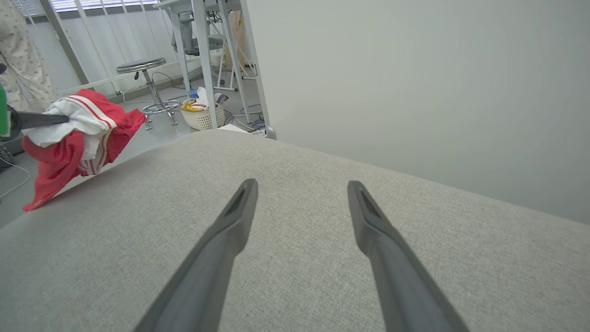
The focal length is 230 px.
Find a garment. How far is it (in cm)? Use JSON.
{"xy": [74, 146], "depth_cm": 33.6}
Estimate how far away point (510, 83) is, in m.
0.351
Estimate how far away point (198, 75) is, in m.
2.587
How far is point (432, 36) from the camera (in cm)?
38.8
